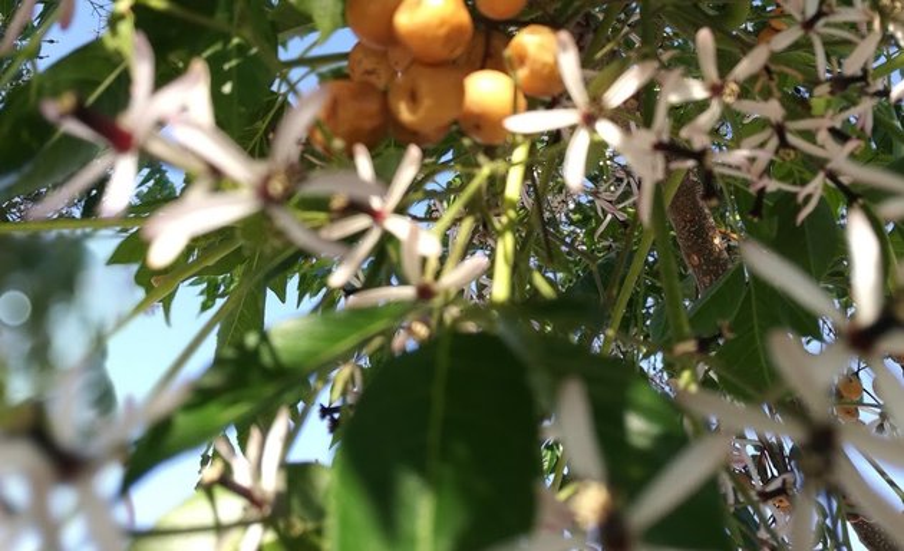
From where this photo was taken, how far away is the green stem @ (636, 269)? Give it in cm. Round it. 28 centimeters.
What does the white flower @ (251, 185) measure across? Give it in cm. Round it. Somewhere near 2 centimeters.
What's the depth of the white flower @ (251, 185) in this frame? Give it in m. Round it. The white flower @ (251, 185) sits about 0.16 meters away.
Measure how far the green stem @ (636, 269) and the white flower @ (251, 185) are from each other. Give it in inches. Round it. Looks like 5 inches.
